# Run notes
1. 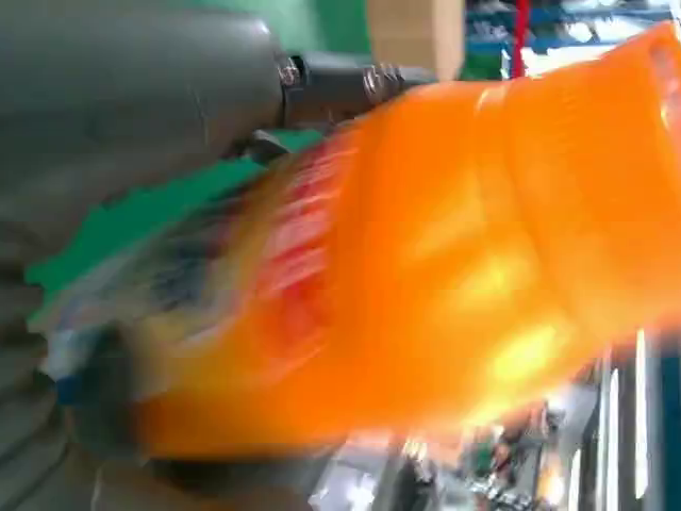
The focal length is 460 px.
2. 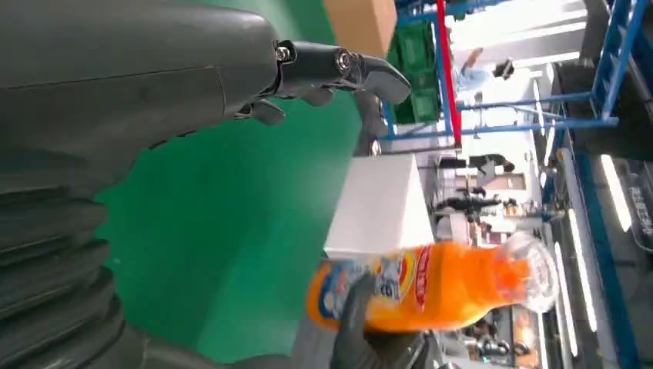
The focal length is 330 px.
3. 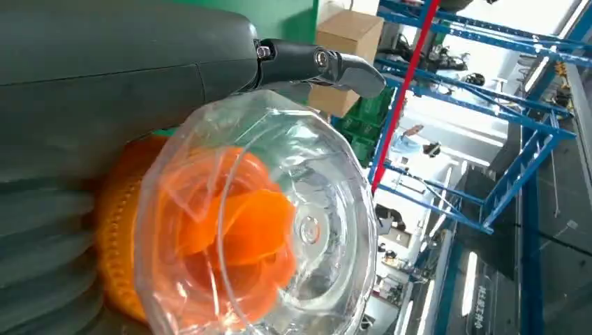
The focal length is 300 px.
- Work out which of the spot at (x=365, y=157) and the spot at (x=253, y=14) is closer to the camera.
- the spot at (x=253, y=14)
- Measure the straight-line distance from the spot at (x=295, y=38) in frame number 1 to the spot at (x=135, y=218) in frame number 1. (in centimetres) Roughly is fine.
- roughly 33cm
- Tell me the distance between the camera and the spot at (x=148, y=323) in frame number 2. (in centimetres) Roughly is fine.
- roughly 35cm
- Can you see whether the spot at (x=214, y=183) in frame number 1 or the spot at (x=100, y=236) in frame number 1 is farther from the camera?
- the spot at (x=214, y=183) in frame number 1
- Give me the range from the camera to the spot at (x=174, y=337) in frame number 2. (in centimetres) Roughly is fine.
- roughly 38cm
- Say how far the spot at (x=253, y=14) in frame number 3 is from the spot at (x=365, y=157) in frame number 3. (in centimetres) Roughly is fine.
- roughly 282cm
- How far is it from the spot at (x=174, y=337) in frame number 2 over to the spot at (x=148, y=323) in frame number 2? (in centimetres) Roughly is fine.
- roughly 4cm
